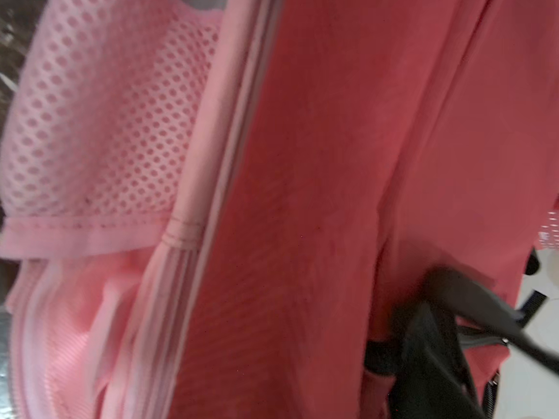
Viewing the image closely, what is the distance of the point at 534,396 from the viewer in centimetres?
65.0

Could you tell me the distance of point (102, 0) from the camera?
3.19 inches

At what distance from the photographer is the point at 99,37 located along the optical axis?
3.27 inches

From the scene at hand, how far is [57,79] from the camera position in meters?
0.082

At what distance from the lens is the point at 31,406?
0.110m

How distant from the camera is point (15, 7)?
0.107 m

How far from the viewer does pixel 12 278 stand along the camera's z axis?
0.385 feet

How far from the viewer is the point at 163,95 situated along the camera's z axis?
0.310 feet

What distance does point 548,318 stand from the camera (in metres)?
0.670
